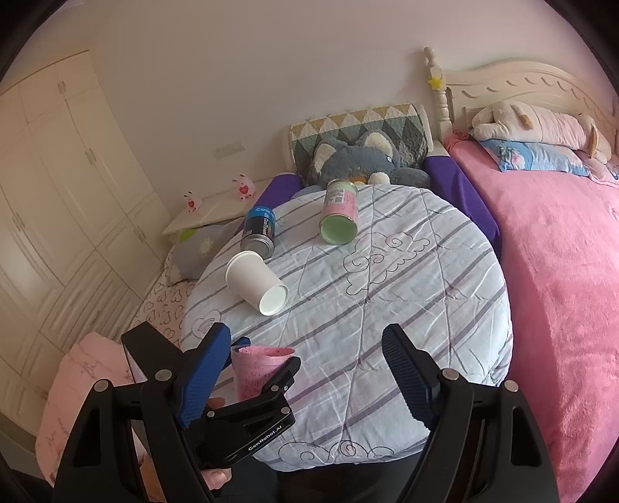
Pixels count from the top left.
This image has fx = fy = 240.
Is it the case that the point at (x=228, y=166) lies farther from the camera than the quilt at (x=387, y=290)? yep
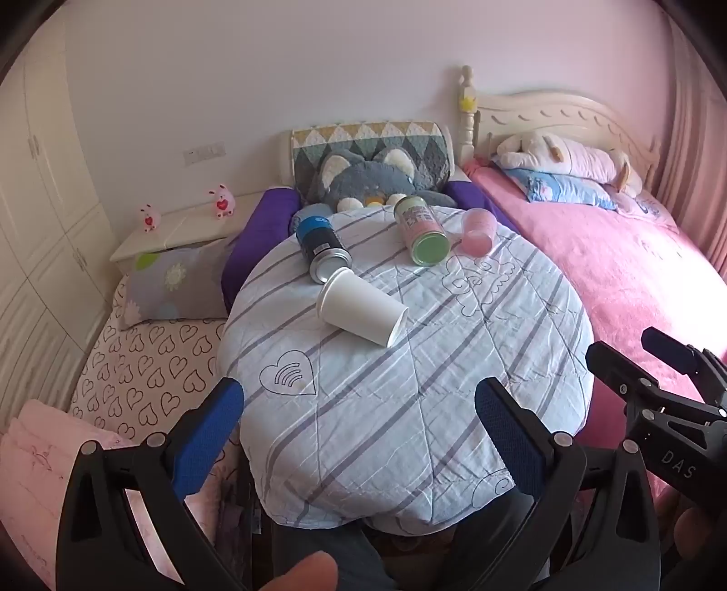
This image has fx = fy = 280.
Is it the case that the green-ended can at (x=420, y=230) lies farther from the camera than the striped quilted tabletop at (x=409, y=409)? yep
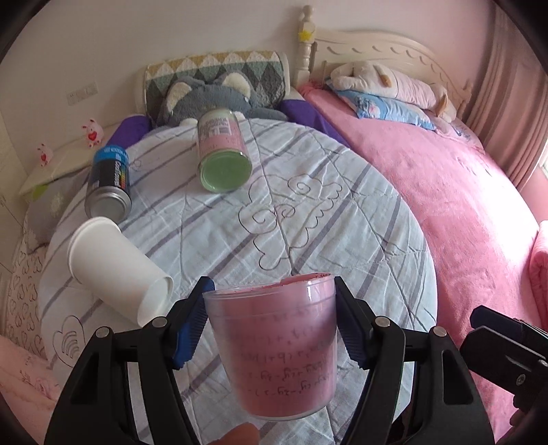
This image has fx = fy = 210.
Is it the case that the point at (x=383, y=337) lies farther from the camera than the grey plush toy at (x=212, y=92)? nope
